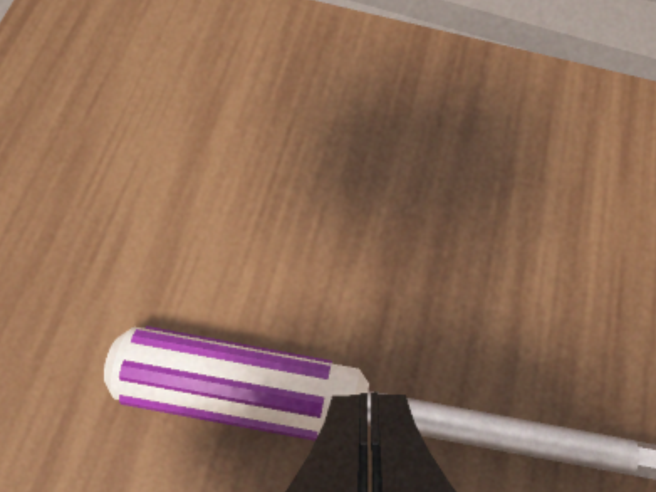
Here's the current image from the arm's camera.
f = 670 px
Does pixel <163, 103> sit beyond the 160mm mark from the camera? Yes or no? Yes
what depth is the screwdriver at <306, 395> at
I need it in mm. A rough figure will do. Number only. 160
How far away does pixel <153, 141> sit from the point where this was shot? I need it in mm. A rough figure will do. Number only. 208
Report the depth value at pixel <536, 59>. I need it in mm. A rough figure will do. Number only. 224
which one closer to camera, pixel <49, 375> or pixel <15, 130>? pixel <49, 375>
